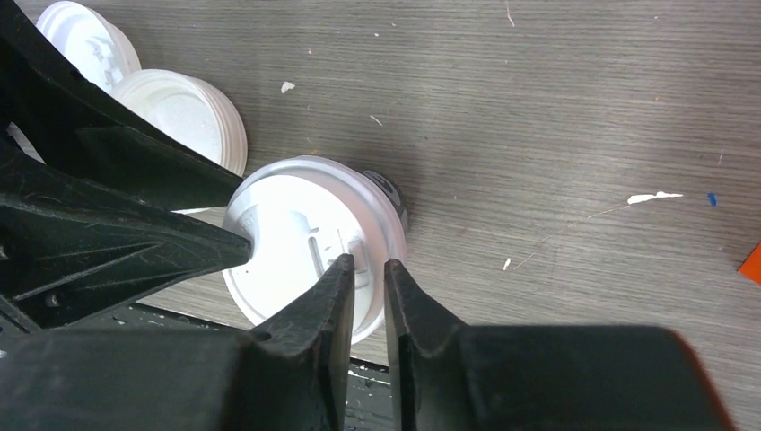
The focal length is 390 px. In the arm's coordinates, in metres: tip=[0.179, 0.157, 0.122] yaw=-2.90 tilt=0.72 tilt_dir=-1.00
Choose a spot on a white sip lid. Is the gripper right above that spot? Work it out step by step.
White sip lid: pixel (312, 213)
Going straight down, the gripper lands at: (371, 264)
Gap right in the image: about -0.025 m
Gap up in the image: about 0.019 m
Image right, in the arm's axes = (cos(yaw), sin(yaw)) = (cos(-2.90), sin(-2.90)) = (-0.971, -0.239)
Image up, in the arm's axes = (-sin(yaw), cos(yaw)) = (0.239, -0.971)
Move = gap right * image right + gap up * image up = -0.025 * (-0.971, -0.239) + 0.019 * (0.239, -0.971) = (0.029, -0.012) m
New position = tip + move = (0.179, 0.157) + (0.029, -0.012) = (0.208, 0.145) m
Length of the move = sqrt(0.029^2 + (-0.012)^2) = 0.031 m
Lined up (within 0.02 m)? 0.031 >= 0.02, so no
